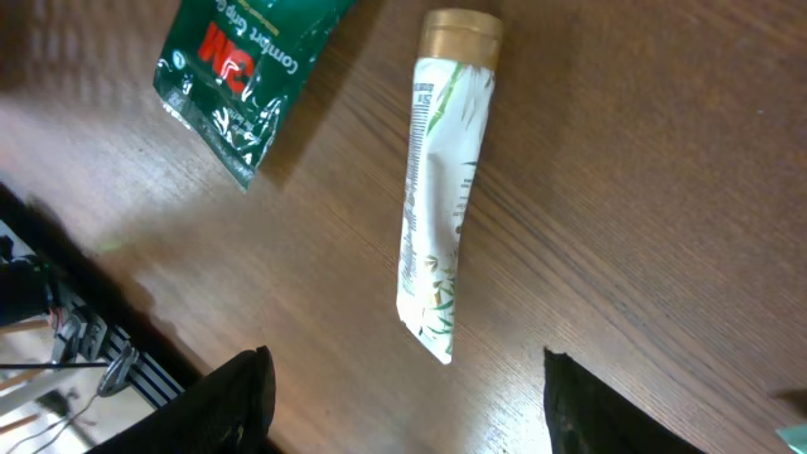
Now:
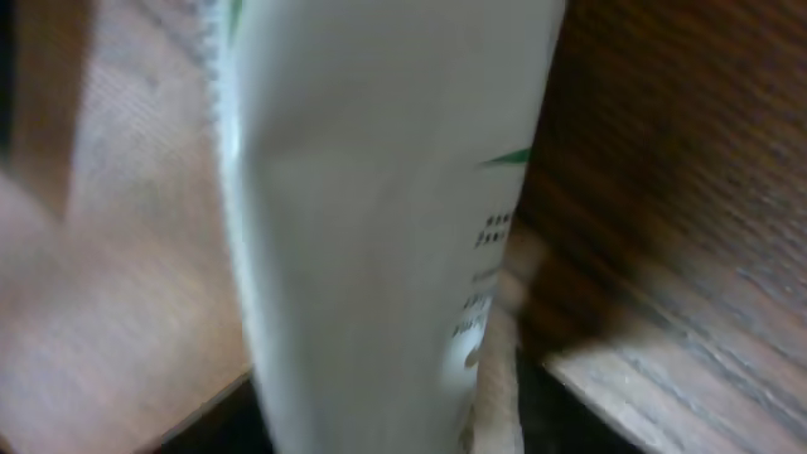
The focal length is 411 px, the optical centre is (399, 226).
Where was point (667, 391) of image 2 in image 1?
[519, 244]
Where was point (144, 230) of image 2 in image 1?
[322, 191]
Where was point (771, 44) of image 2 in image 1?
[535, 142]
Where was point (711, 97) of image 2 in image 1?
[524, 154]
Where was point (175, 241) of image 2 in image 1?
[338, 196]
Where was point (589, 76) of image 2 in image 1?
[495, 146]
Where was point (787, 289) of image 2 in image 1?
[546, 207]
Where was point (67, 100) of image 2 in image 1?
[300, 136]
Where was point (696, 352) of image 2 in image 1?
[526, 229]
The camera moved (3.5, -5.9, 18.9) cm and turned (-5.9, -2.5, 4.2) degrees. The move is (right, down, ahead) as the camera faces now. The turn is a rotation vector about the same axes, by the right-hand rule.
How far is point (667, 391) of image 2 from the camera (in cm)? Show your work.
Match in image 1: (519, 244)
Lens distortion: small
Without the rotation = (519, 244) rotated by (5.9, 2.5, -4.2) degrees = (538, 192)
Shift in y = 192 - 391 = -199 px
Pixels from centre = 192 - 226 = -34 px
Depth = (focal length * move down - pixels from centre * move ahead) / shift = (411 * (-5.9) - (-34) * 18.9) / (-199) = (-2424.9 - (-642.6)) / (-199) = -1782.3 / (-199) = 9.0 cm
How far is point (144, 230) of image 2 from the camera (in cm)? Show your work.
Match in image 1: (322, 191)
Lens distortion: small
Without the rotation = (322, 191) rotated by (5.9, 2.5, -4.2) degrees = (336, 153)
Shift in x = 336 - 144 = 192 px
Pixels from centre = 336 - 399 = -63 px
Depth = (focal length * move right - pixels from centre * move ahead) / shift = (411 * 3.5 - (-63) * 18.9) / 192 = (1438.5 - (-1190.7)) / 192 = 2629.2 / 192 = 13.7 cm
